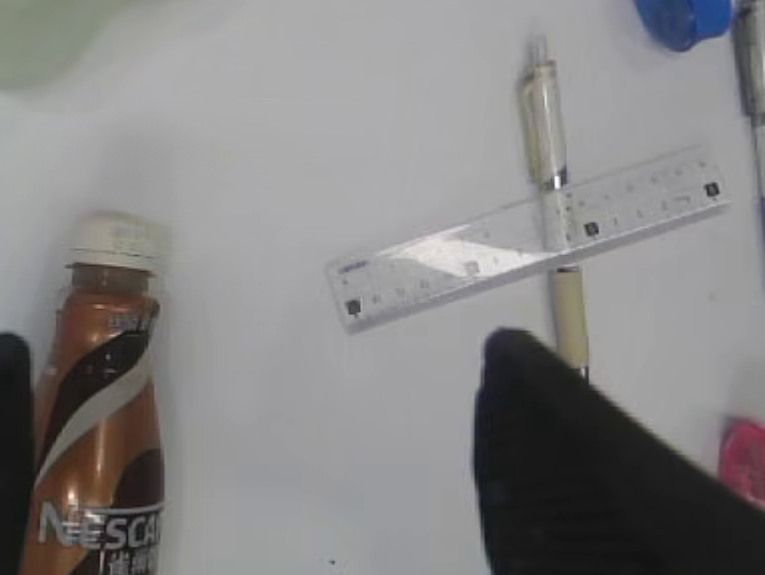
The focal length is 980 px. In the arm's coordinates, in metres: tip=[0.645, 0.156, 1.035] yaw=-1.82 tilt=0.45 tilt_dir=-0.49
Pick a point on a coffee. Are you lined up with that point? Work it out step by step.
Coffee: at (91, 497)
Where the gripper would land: (170, 268)
Error right in the picture ≈ -0.027 m
Error up in the picture ≈ -0.071 m
Picture right, in the arm's axes = (cos(yaw), sin(yaw)) = (cos(-1.82), sin(-1.82)) = (-0.247, -0.969)
Picture up, in the arm's axes = (-sin(yaw), cos(yaw)) = (0.969, -0.247)
Move = error right × picture right + error up × picture up = -0.027 × (-0.247, -0.969) + (-0.071) × (0.969, -0.247) = (-0.062, 0.044) m
Target = tip + move = (0.645, 0.156) + (-0.062, 0.044) = (0.583, 0.200) m
Distance to move = √((-0.062)² + 0.044²) = 0.076 m
Lined up (within 0.02 m)? 0.076 ≥ 0.02, so no
